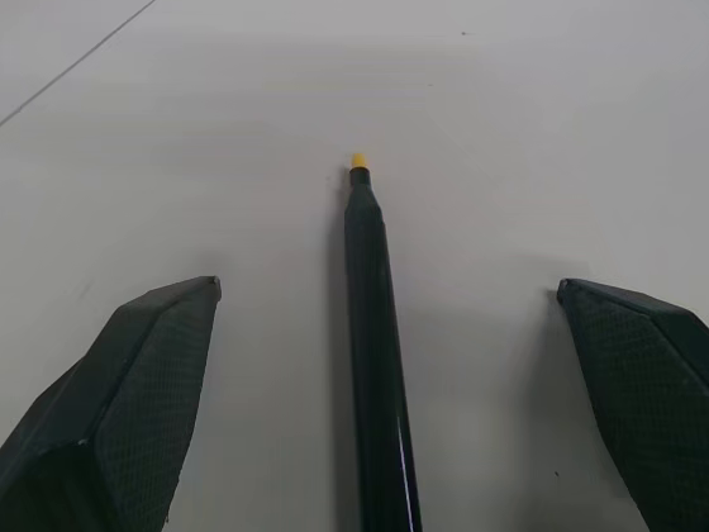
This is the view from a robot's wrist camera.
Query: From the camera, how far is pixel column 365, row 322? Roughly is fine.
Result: 9 cm.
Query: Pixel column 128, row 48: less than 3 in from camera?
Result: No.
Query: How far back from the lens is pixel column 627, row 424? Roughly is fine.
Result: 8 cm.
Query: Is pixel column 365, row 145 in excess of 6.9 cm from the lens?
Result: Yes.
